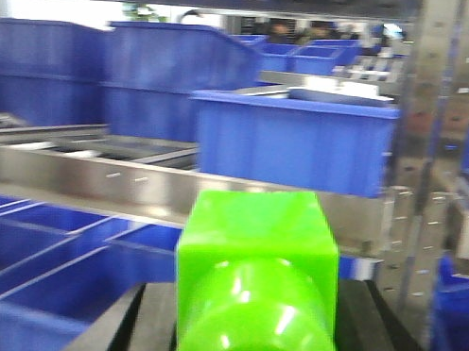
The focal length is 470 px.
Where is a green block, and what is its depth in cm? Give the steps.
Position in the image: (256, 286)
Edges: (177, 308), (336, 308)
Size in pixels = 336 - 177 = 159 px
Actual size ≈ 3.2 cm
Distance = focal length · actual size / size in pixels = 470 · 3.2 / 159 = 9.5 cm
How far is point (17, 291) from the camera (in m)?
1.217
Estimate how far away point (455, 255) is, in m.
0.783
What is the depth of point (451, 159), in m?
0.776
